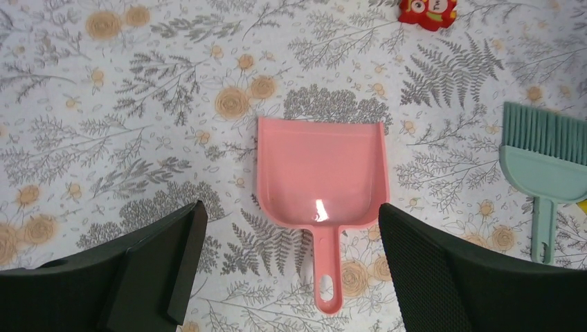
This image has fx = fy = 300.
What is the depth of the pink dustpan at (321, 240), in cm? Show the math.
True size ≈ 19.7 cm
Opposite edges: (319, 307), (325, 123)
Size in the image = √((325 − 319)² + (307 − 123)²) = 184 px
Depth = focal length × true size / size in the image = 300 × 19.7 / 184 = 32.1 cm
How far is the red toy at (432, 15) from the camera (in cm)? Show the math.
True size ≈ 7.0 cm
Opposite edges: (400, 15), (455, 15)
Size in the image = 455 − 400 = 55 px
Depth = focal length × true size / size in the image = 300 × 7.0 / 55 = 38.2 cm
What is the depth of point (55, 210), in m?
0.308
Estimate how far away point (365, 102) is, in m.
0.362
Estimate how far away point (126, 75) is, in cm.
34.2
